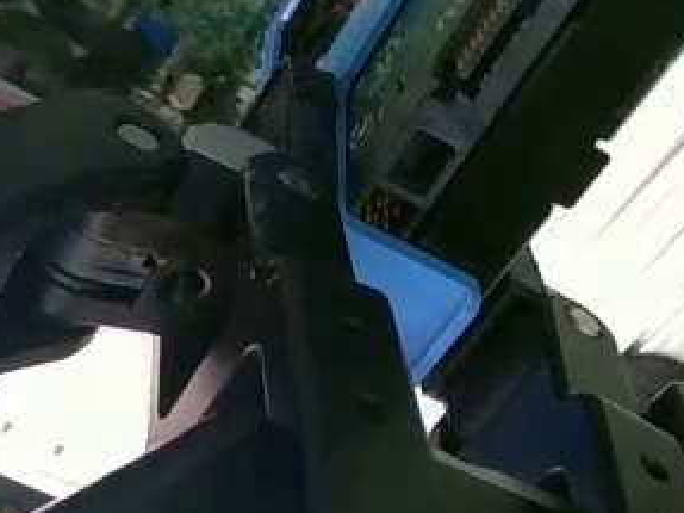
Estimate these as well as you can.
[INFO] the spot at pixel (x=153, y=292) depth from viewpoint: 4.3 in.
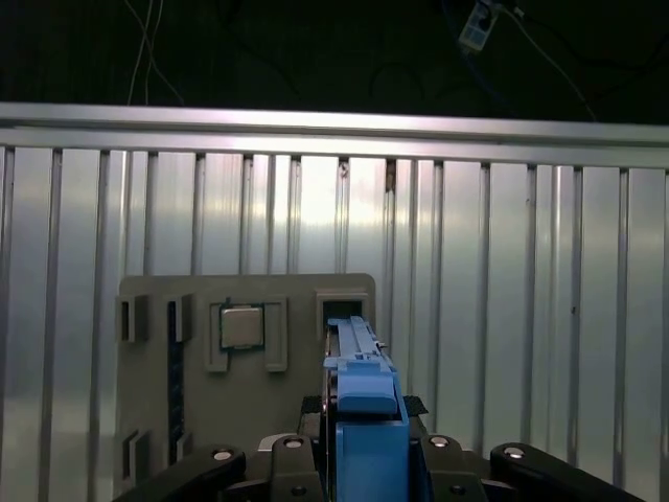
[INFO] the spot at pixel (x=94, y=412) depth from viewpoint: 13.5 in.
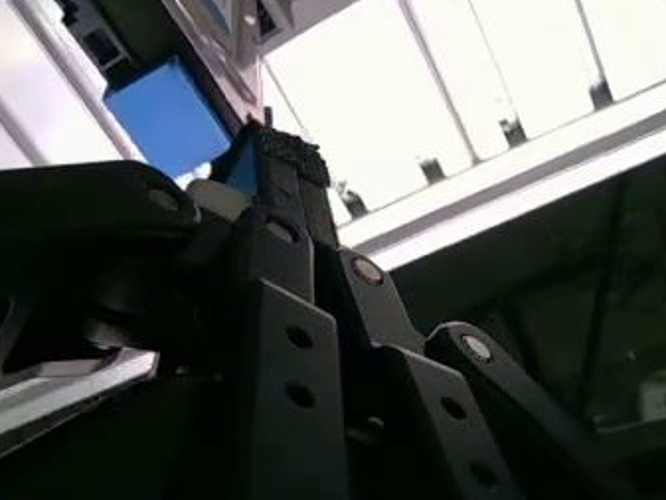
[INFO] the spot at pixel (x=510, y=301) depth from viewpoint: 57.5 in.
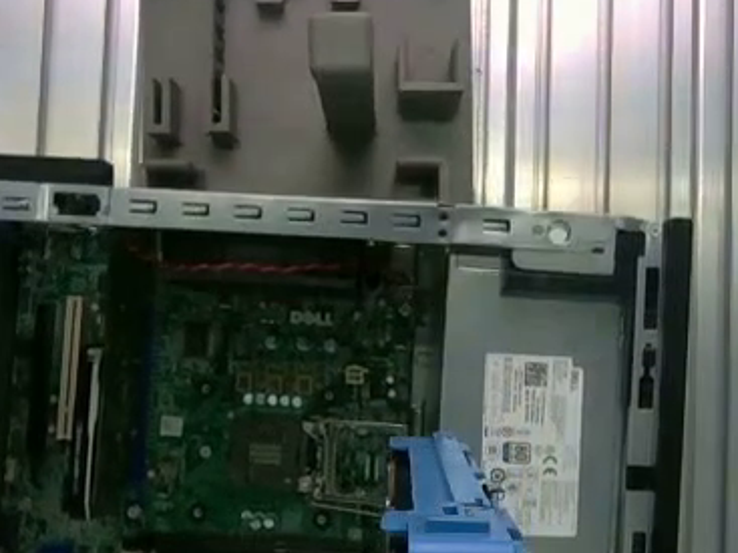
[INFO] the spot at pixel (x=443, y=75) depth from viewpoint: 19.8 in.
